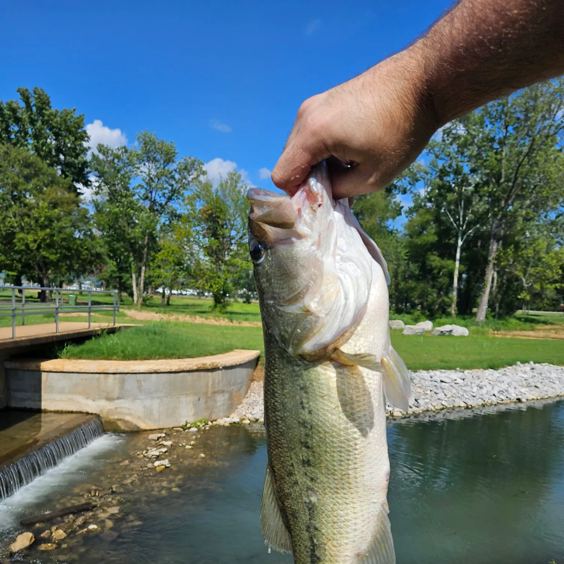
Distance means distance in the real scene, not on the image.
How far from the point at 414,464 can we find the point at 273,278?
9218 millimetres

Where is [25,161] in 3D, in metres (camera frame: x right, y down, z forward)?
(-19.11, -9.01, 34.28)

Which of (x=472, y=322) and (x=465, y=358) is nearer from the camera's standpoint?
(x=465, y=358)

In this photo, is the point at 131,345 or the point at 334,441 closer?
the point at 334,441

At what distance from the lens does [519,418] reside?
548 inches

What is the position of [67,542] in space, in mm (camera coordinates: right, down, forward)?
(-3019, 3659, 6469)

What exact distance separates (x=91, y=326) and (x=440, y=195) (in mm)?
32553

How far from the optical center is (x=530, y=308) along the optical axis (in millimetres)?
62625

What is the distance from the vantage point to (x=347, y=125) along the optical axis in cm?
157

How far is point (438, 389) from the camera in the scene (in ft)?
50.1

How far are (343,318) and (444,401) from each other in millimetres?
14196

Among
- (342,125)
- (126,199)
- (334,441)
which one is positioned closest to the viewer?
(342,125)

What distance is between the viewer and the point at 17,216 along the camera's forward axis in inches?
1309

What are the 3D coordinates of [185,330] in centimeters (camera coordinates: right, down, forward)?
(-419, 211, 1991)

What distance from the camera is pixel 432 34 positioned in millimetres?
1437

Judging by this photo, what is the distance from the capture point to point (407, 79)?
150cm

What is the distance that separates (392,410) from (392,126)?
1296cm

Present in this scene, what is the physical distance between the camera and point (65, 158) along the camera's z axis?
1674 inches

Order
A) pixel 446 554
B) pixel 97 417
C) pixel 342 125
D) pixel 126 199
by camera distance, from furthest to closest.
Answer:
1. pixel 126 199
2. pixel 97 417
3. pixel 446 554
4. pixel 342 125

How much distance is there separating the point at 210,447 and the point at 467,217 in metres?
33.9

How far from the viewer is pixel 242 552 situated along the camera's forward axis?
6.63 m

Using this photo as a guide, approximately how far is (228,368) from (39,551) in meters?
6.68

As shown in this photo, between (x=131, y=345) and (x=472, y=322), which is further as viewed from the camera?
(x=472, y=322)
